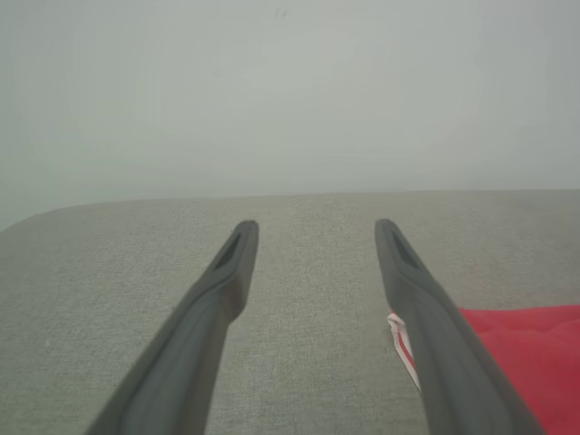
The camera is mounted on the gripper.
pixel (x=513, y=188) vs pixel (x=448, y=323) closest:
pixel (x=448, y=323)
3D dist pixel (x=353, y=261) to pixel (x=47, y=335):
27 cm
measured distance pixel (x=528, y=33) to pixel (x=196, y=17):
60 cm
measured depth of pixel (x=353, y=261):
30 cm
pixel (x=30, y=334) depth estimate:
25 cm
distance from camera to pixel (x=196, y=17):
48 cm
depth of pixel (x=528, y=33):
48 cm
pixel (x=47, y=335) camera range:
25 cm
